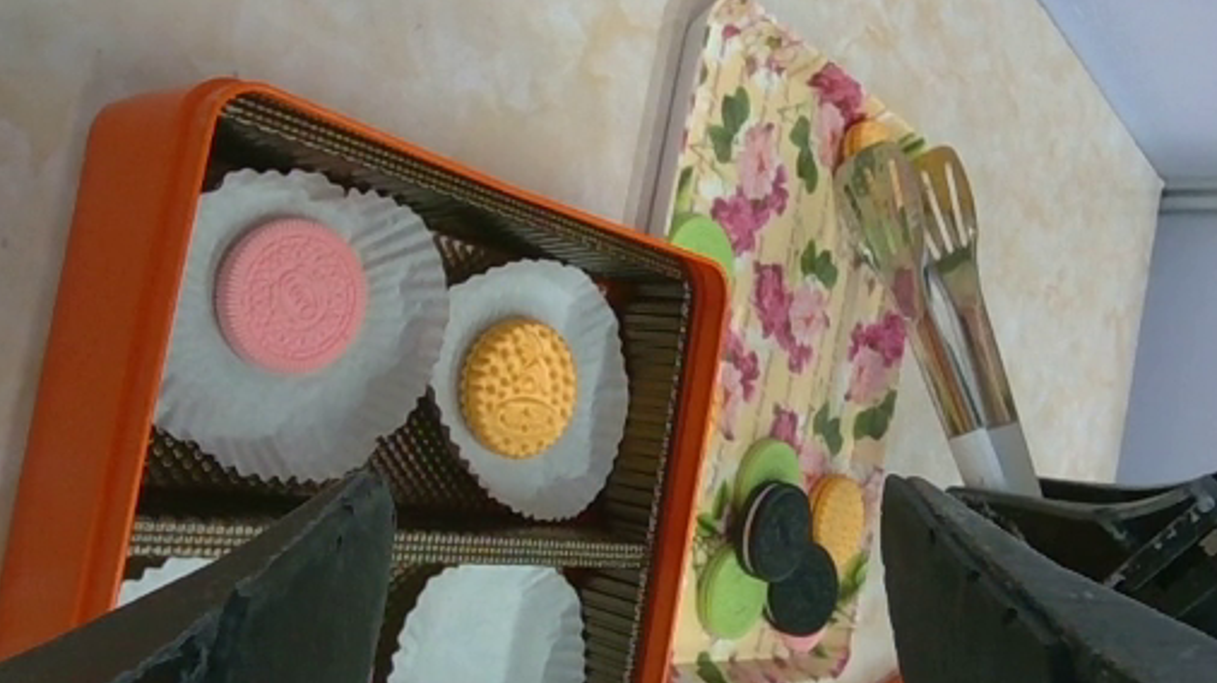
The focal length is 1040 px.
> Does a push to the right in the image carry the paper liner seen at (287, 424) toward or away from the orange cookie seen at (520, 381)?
toward
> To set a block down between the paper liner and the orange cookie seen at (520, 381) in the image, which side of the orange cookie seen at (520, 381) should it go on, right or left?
left
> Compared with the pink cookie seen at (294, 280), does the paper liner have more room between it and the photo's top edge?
yes
